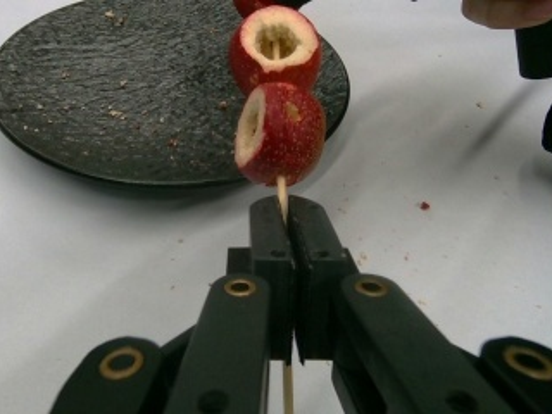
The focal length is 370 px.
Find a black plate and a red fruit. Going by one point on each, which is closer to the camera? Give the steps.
Black plate: at (114, 97), depth ~ 21.7 cm
Red fruit: at (282, 125), depth ~ 8.5 cm
Comparison: 8.5 < 21.7
Closer: red fruit
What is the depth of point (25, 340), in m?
0.137
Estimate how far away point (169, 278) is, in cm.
15.8
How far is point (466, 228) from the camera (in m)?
0.188
